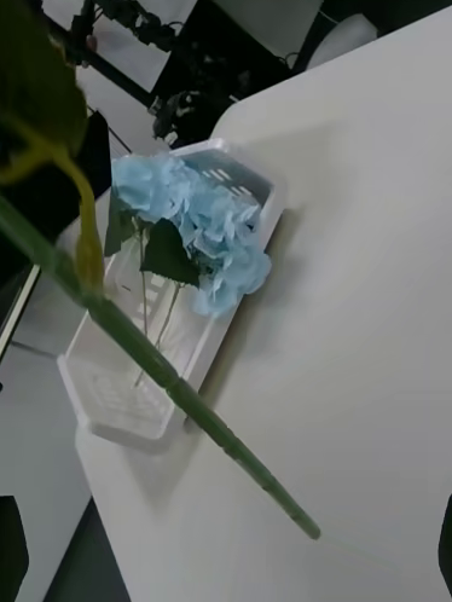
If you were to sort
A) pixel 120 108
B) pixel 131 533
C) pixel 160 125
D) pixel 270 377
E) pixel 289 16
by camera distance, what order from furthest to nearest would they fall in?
1. pixel 289 16
2. pixel 120 108
3. pixel 160 125
4. pixel 131 533
5. pixel 270 377

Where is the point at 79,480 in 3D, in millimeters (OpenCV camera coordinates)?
(-720, 878, 2359)

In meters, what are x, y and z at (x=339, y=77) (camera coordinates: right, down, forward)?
(0.150, -0.296, 0.613)

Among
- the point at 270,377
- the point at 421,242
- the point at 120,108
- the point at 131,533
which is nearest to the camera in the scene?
the point at 421,242

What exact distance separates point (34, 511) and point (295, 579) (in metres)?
2.267

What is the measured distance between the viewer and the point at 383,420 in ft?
1.167

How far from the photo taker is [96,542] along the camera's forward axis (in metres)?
2.248

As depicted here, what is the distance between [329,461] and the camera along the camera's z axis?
383mm

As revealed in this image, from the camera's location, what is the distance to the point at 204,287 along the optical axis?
0.520 m

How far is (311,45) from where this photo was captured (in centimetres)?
240.2

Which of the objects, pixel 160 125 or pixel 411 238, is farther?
pixel 160 125

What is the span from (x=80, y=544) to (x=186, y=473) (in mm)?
2184

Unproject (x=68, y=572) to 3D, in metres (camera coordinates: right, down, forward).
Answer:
(-0.762, 1.309, 2.338)

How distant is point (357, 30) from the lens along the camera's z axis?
197.9 centimetres

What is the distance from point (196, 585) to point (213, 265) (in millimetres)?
314

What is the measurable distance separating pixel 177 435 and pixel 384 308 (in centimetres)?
31.7

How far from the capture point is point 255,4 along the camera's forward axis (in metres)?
2.290

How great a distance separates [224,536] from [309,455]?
125 millimetres

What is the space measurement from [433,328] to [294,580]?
21.6cm

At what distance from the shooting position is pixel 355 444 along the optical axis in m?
0.368

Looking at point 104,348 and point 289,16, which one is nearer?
point 104,348

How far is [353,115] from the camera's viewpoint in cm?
55.0

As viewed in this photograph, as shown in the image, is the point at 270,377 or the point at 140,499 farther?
the point at 140,499
